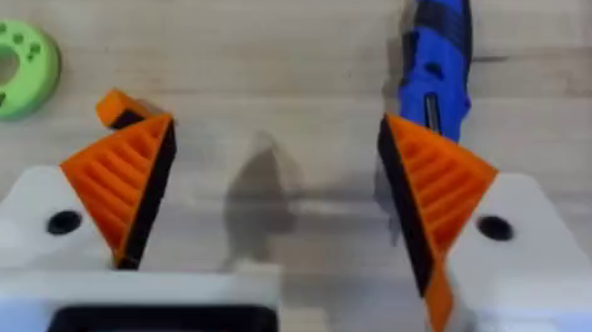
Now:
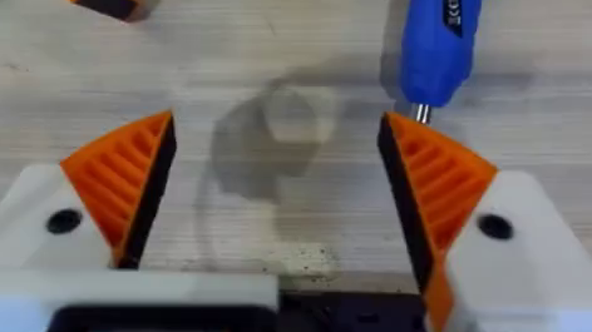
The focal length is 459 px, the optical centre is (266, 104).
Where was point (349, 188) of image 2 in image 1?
[350, 303]
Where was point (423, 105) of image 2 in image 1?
hidden
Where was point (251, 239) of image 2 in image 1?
out of view
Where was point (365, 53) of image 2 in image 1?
[360, 171]
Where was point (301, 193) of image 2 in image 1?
[304, 308]
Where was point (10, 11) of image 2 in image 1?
[45, 132]
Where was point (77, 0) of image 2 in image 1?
[110, 124]
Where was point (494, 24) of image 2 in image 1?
[474, 148]
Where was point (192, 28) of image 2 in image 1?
[206, 148]
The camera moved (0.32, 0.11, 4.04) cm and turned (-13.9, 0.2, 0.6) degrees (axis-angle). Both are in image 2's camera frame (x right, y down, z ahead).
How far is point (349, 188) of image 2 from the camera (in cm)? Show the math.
In image 1: (350, 303)
Lens distortion: small
Corrected for the turn = (350, 303) rotated by (13.9, -0.2, -0.6) degrees = (344, 180)
Parallax in y = 180 - 188 = -8 px, too small to triangulate
Depth by eye ≈ 34.4 cm
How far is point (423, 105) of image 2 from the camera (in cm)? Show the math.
In image 1: hidden, so can't triangulate
Depth by eye ≈ 31.3 cm
